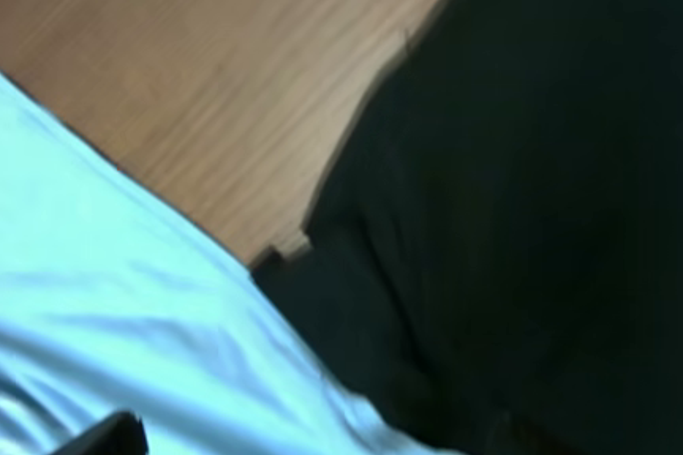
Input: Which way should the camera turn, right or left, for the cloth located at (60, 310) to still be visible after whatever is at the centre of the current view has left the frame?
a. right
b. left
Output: b. left
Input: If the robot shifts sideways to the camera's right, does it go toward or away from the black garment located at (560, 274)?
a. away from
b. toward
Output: b. toward
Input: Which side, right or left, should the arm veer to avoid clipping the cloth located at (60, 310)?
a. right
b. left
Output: a. right
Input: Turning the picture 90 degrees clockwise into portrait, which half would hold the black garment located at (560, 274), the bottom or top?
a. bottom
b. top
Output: a. bottom
